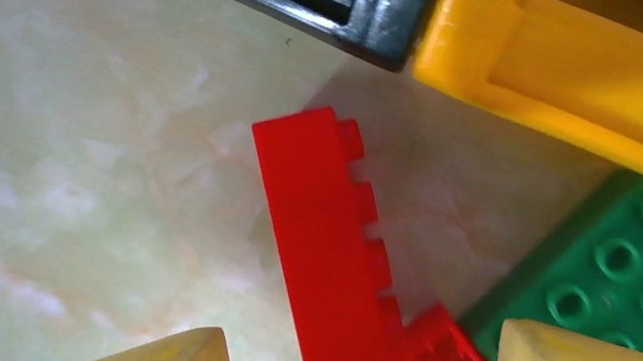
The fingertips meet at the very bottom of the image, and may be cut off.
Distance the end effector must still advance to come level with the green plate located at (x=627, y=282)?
0.022 m

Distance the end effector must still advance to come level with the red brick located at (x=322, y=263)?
0.019 m

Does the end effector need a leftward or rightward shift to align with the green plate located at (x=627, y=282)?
right

